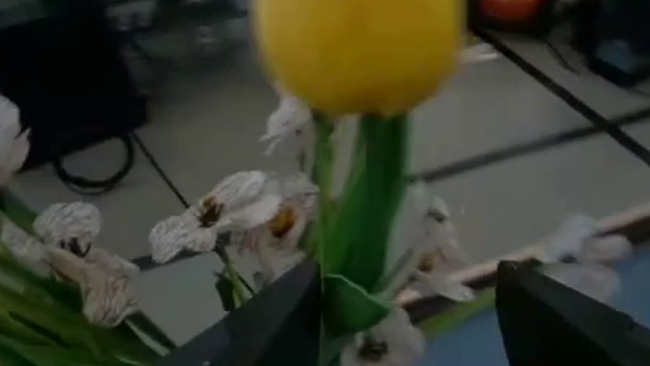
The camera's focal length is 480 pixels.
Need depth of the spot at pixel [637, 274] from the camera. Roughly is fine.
0.4 meters, roughly.

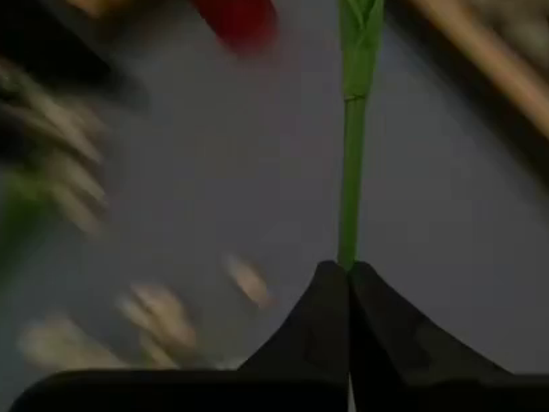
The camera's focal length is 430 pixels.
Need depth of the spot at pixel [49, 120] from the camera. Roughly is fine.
0.4 meters, roughly.

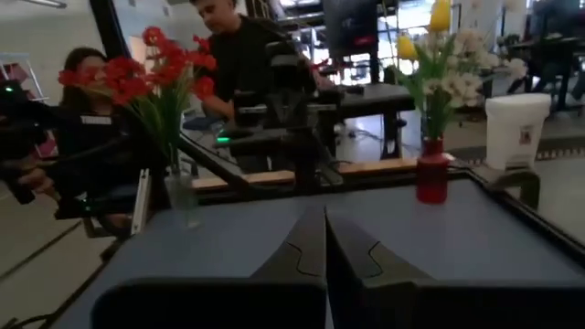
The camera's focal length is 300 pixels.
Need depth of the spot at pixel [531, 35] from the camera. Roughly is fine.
3.8 meters, roughly.

